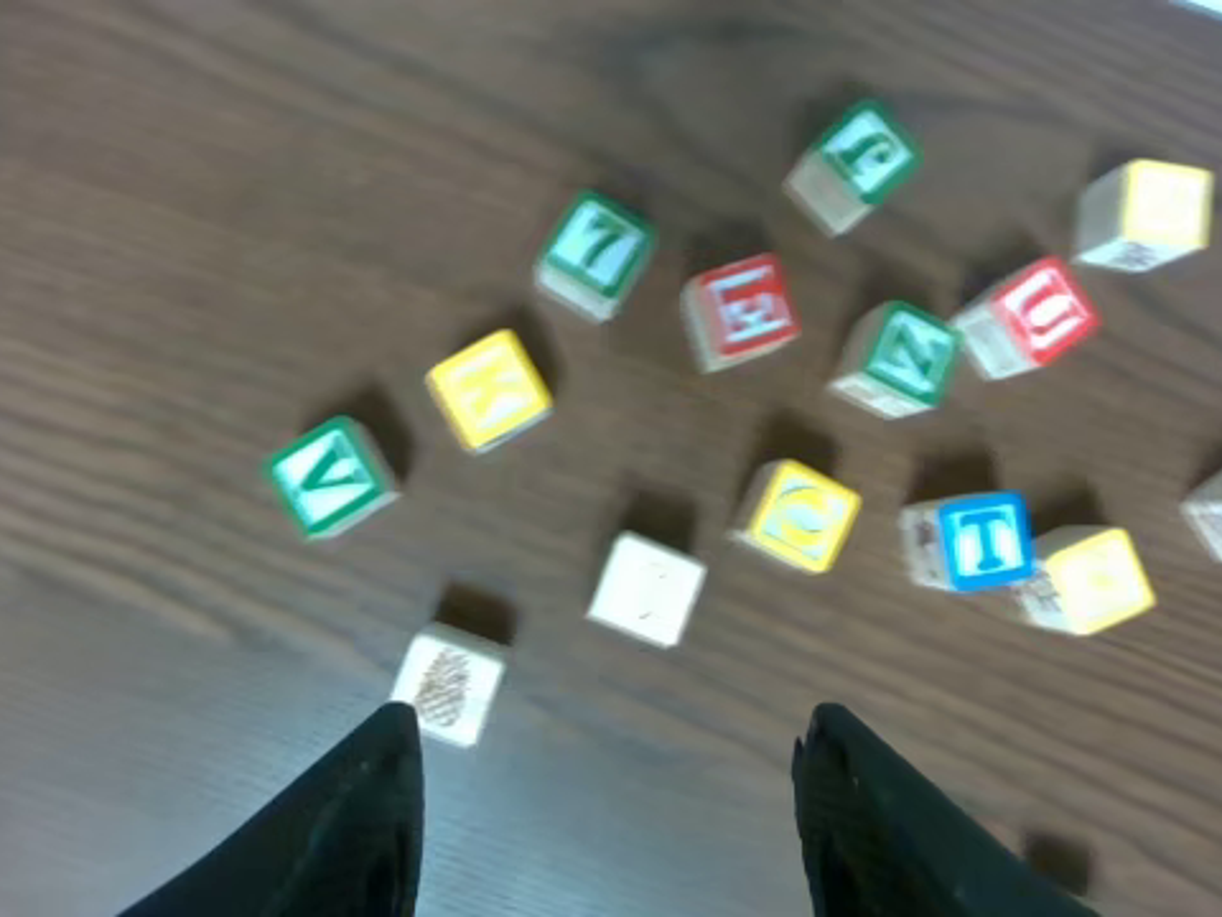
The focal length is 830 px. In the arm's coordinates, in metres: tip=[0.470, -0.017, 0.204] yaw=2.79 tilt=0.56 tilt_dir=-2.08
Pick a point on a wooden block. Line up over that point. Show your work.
Wooden block: pixel (1149, 202)
Going straight down, the gripper lands at: (543, 608)
Gap right in the image: about 0.215 m
Gap up in the image: about 0.148 m
Image right, in the arm's axes = (cos(yaw), sin(yaw)) = (cos(2.79), sin(2.79)) = (-0.939, 0.344)
Image up, in the arm's axes = (-sin(yaw), cos(yaw)) = (-0.344, -0.939)
Move = gap right * image right + gap up * image up = 0.215 * (-0.939, 0.344) + 0.148 * (-0.344, -0.939) = (-0.253, -0.065) m
New position = tip + move = (0.470, -0.017) + (-0.253, -0.065) = (0.217, -0.082) m
Length of the move = sqrt((-0.253)^2 + (-0.065)^2) = 0.261 m
Lined up before moving (within 0.02 m)? 0.261 >= 0.02, so no
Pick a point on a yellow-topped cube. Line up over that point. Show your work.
Yellow-topped cube: pixel (798, 513)
Going straight down, the gripper lands at: (543, 608)
Gap right in the image: about 0.084 m
Gap up in the image: about 0.035 m
Image right, in the arm's axes = (cos(yaw), sin(yaw)) = (cos(2.79), sin(2.79)) = (-0.939, 0.344)
Image up, in the arm's axes = (-sin(yaw), cos(yaw)) = (-0.344, -0.939)
Move = gap right * image right + gap up * image up = 0.084 * (-0.939, 0.344) + 0.035 * (-0.344, -0.939) = (-0.091, -0.004) m
New position = tip + move = (0.470, -0.017) + (-0.091, -0.004) = (0.379, -0.021) m
Length of the move = sqrt((-0.091)^2 + (-0.004)^2) = 0.091 m
Lined up before moving (within 0.02 m)? 0.091 >= 0.02, so no
